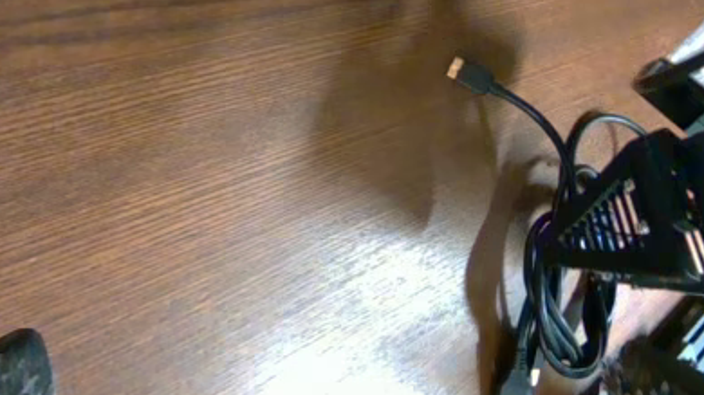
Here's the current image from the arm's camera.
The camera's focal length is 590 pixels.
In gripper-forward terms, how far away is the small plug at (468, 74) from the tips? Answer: 270 mm
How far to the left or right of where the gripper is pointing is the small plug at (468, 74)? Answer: Right: 76 mm
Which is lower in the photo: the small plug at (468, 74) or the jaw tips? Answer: The jaw tips
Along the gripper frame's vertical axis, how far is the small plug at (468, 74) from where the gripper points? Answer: Down: 38 mm
